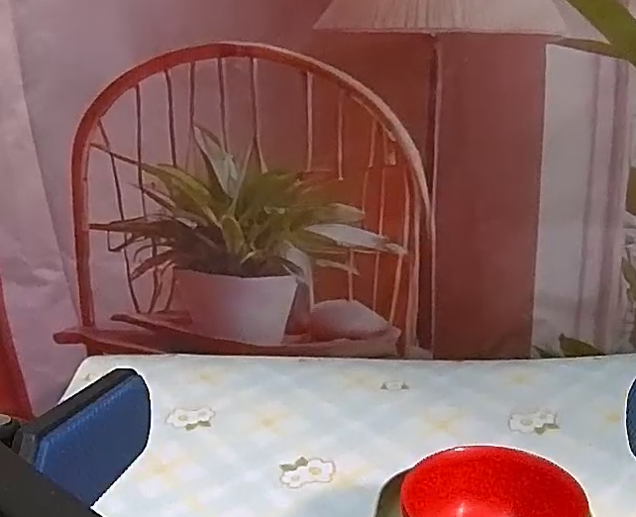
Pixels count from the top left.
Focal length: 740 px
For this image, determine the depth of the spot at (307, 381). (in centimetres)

The depth is 72.3 centimetres.

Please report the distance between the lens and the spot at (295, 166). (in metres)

0.769 metres.

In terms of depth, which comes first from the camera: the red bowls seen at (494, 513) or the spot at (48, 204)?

The red bowls seen at (494, 513) sits closer.

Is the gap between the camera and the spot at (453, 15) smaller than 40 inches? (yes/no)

yes

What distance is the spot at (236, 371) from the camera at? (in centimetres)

Close to 74.8 centimetres.

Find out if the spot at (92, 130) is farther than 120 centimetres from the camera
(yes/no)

no

